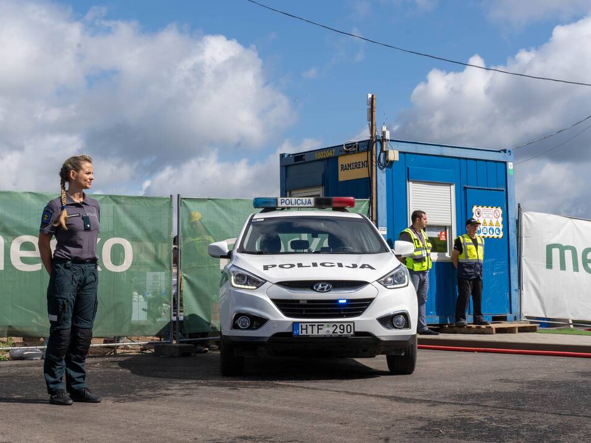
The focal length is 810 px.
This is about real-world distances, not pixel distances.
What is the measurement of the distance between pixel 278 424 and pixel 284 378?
9.45 feet

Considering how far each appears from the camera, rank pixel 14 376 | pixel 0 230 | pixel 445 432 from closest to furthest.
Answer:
pixel 445 432 < pixel 14 376 < pixel 0 230

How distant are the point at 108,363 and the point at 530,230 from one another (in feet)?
28.9

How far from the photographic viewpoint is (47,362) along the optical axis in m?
6.50

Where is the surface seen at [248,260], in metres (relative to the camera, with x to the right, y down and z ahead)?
(-0.49, 0.41, 8.42)

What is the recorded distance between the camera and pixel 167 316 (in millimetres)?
11172

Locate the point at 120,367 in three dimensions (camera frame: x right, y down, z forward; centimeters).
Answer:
(-204, 170, 940)

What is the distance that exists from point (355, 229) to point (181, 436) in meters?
4.75

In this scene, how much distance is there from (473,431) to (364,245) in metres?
4.11

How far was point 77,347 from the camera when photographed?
6593 mm

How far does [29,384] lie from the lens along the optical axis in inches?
304

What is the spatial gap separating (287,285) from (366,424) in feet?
8.59

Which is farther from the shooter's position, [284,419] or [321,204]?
[321,204]

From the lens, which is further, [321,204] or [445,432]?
[321,204]

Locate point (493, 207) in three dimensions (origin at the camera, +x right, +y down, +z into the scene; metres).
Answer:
(3.67, -0.27, 15.01)

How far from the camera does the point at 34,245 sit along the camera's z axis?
34.2 feet

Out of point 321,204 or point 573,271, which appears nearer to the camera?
point 321,204

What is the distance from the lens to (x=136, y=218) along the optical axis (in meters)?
11.1

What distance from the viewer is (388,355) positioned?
27.5 feet

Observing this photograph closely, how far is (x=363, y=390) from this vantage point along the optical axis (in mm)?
7279

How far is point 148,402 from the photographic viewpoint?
260 inches

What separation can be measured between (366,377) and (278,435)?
11.1ft

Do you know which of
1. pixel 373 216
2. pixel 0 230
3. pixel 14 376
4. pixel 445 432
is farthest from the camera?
pixel 373 216
